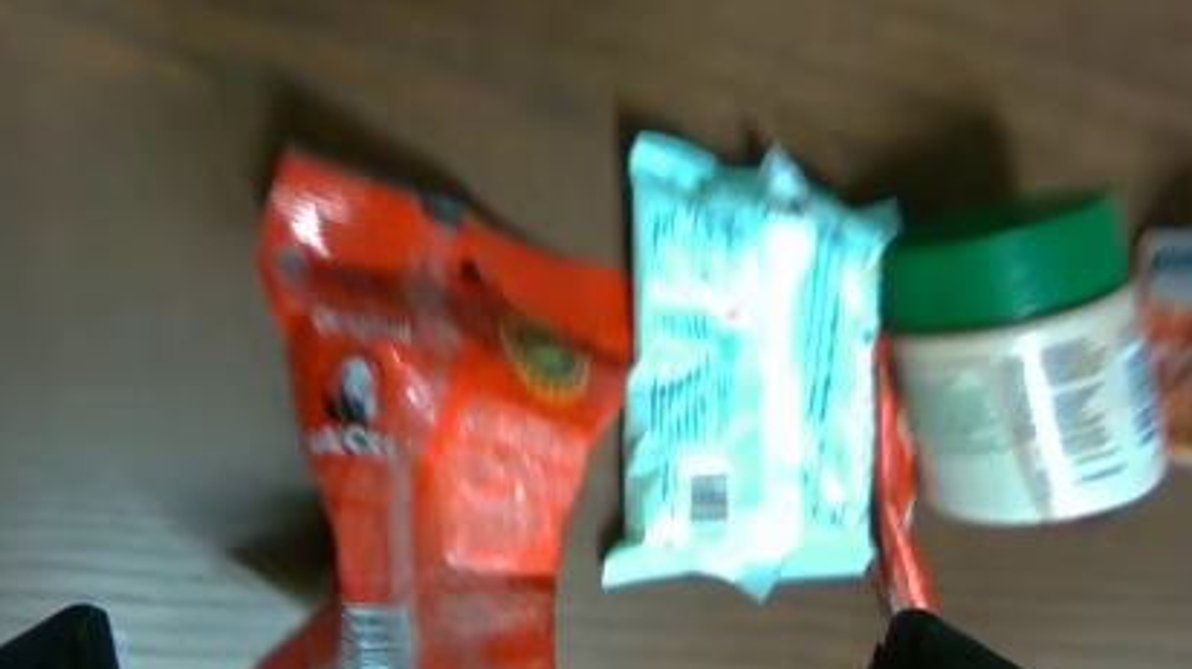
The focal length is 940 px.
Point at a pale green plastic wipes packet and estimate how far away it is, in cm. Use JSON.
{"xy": [747, 427], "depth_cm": 26.5}
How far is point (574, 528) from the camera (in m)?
0.283
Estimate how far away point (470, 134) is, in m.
0.267
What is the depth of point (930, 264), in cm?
25.9
